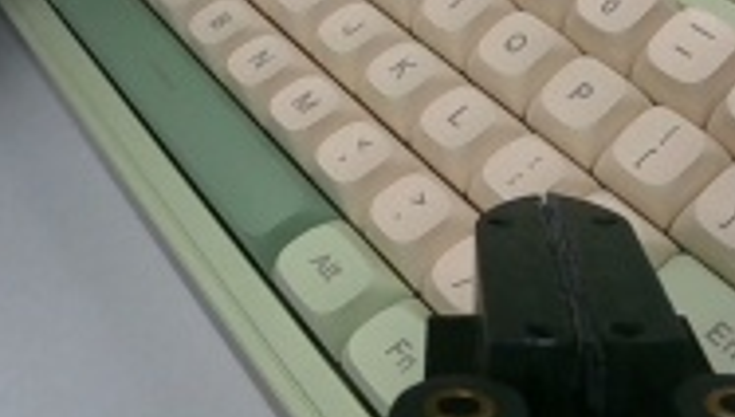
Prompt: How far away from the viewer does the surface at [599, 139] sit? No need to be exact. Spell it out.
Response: Fifteen centimetres

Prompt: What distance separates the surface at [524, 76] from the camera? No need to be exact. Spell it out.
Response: Sixteen centimetres

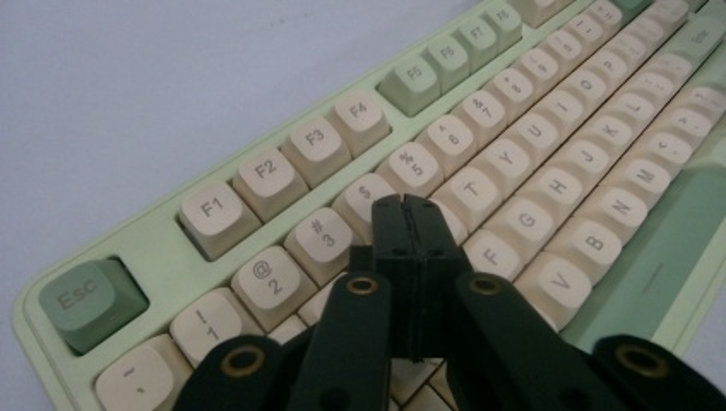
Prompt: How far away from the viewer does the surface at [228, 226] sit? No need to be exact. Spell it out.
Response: Eleven centimetres

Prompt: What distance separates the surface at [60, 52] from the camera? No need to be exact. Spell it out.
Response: Nineteen centimetres

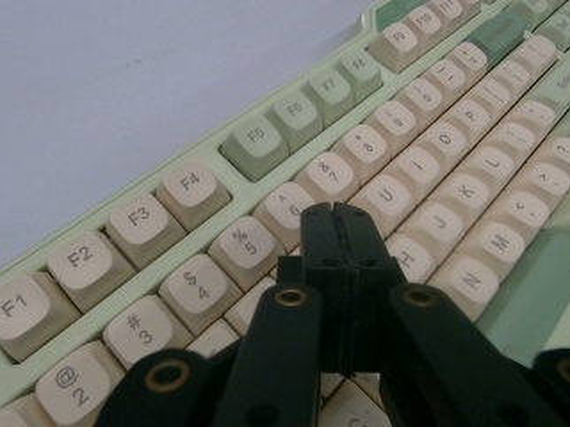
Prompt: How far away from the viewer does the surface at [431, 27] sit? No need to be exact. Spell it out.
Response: Seventeen centimetres

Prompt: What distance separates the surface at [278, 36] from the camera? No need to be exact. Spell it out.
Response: Twenty-two centimetres

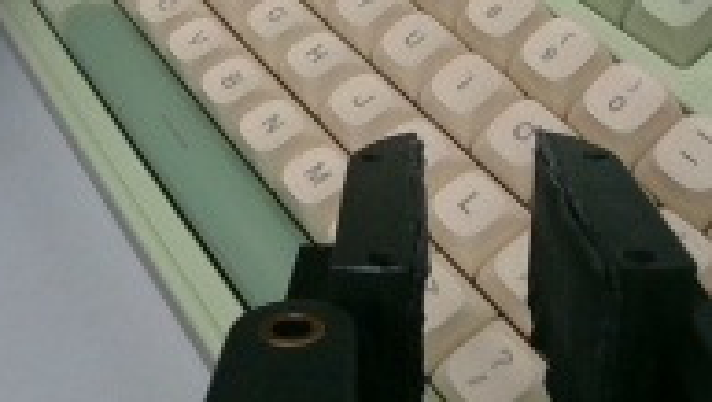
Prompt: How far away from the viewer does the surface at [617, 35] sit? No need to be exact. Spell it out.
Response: Seventeen centimetres

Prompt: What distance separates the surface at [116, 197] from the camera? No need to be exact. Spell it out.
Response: Nineteen centimetres

